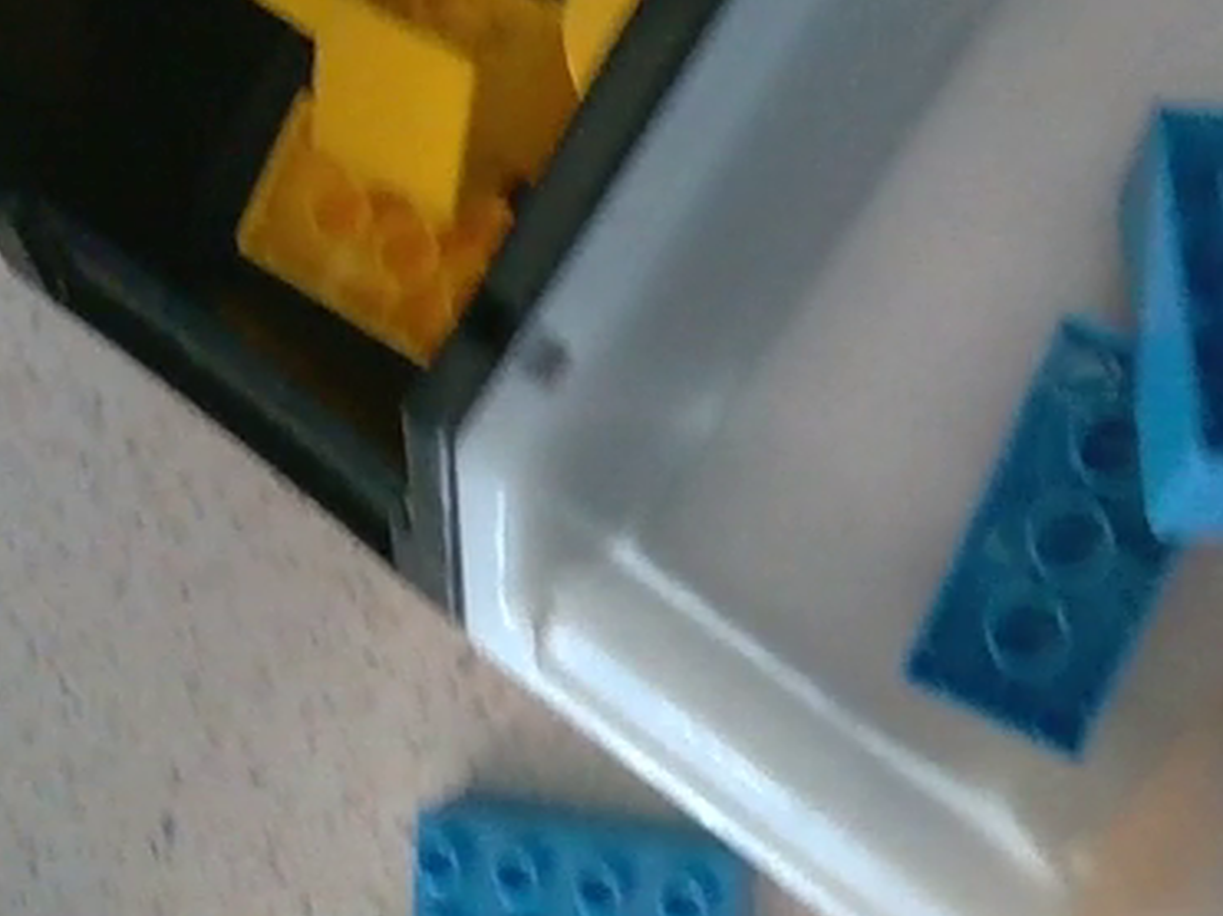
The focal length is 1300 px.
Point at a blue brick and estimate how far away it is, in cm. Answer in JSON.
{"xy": [525, 887], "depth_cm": 23.9}
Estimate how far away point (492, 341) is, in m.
0.17
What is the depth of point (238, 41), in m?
0.25
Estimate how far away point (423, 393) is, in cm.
17.5
